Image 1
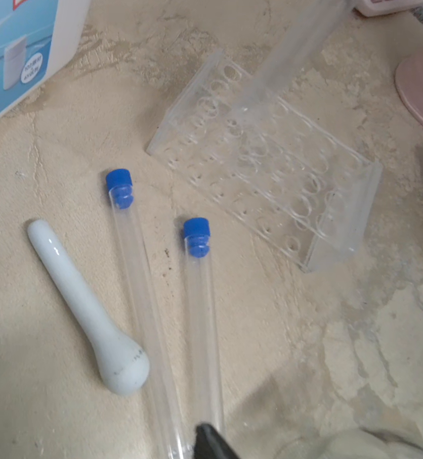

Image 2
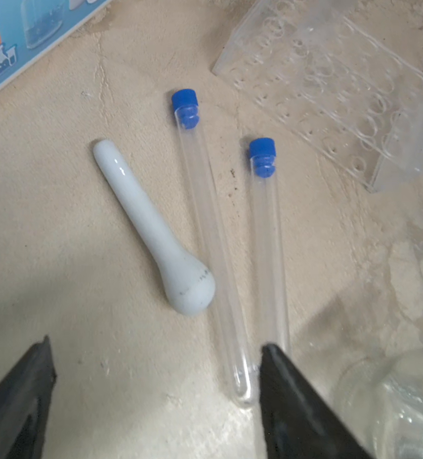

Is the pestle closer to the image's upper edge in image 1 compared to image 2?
no
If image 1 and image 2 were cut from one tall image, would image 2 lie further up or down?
down
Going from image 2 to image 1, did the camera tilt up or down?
up
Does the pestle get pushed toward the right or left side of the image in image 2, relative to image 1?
right
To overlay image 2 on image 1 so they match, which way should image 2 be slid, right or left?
left
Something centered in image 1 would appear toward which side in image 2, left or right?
right
